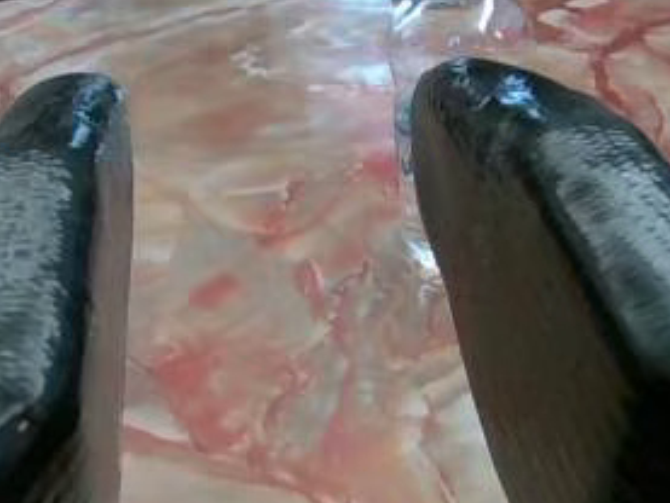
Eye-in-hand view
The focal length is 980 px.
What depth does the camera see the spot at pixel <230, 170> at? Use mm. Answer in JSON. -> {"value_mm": 519}
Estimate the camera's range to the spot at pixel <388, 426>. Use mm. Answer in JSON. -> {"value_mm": 330}
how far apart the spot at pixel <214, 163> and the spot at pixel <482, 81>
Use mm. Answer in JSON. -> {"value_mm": 452}
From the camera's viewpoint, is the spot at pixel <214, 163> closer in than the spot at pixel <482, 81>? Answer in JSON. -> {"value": false}
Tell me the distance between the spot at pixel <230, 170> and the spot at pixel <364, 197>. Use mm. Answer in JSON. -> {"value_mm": 85}
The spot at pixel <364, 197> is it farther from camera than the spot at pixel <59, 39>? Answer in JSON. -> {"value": false}
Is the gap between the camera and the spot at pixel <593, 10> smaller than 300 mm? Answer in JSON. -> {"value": false}
